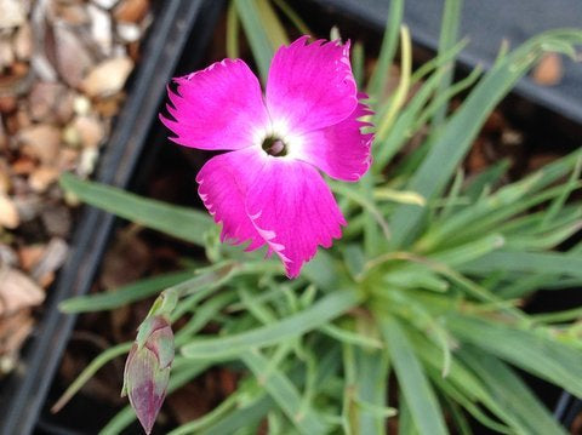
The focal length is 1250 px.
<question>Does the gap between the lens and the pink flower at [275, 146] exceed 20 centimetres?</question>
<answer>No</answer>
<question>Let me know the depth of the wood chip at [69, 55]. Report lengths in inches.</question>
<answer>9.0 inches</answer>
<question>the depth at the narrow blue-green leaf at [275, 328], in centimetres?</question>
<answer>19.3 centimetres</answer>
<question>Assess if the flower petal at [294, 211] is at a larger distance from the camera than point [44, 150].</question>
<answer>No</answer>
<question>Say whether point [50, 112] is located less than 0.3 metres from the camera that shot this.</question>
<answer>Yes</answer>
